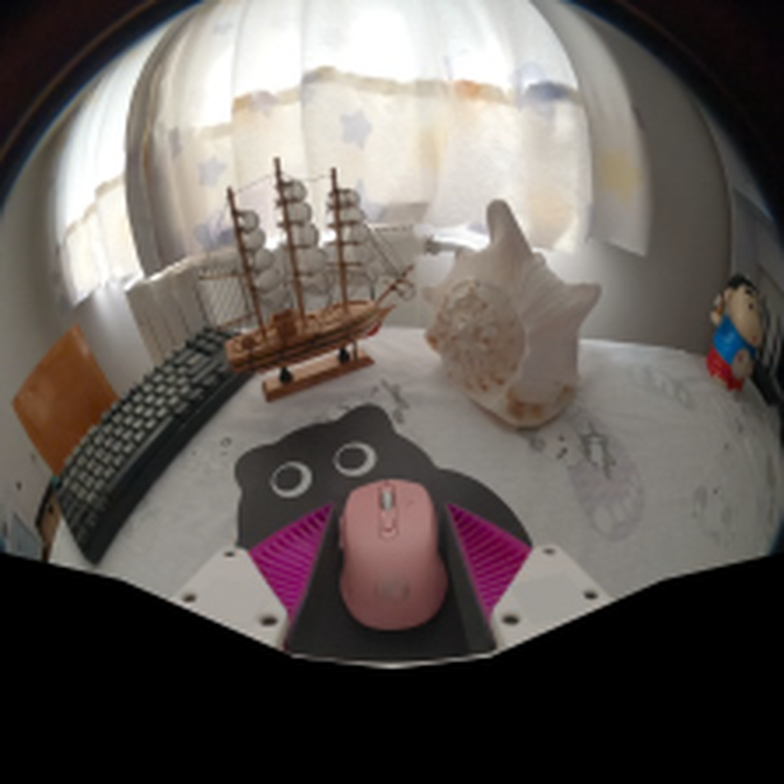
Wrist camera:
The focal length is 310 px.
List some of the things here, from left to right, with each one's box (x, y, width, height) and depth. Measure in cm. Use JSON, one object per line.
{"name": "white radiator", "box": [126, 228, 301, 136], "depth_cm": 62.0}
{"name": "wooden model sailing ship", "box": [224, 158, 189, 241], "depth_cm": 27.2}
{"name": "black cat-shaped mouse pad", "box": [234, 406, 298, 256], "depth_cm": 24.6}
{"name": "large white conch shell", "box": [424, 200, 178, 227], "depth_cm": 26.7}

